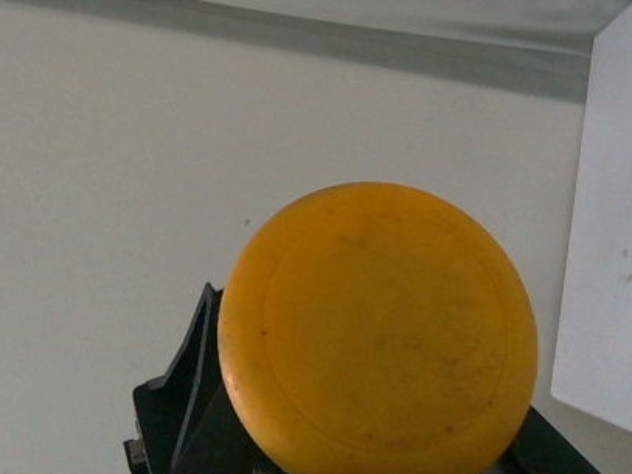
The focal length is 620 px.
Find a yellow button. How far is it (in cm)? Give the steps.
Location: (378, 324)
Edge pixels: (219, 342), (534, 342)
Span in the image = 534 - 219 = 315 px
Real span ≈ 3.6 cm
Distance = focal length · real span / span in the image = 620 · 3.6 / 315 = 7.1 cm
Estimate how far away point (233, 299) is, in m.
0.072
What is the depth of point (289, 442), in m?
0.065
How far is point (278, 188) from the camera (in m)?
0.804
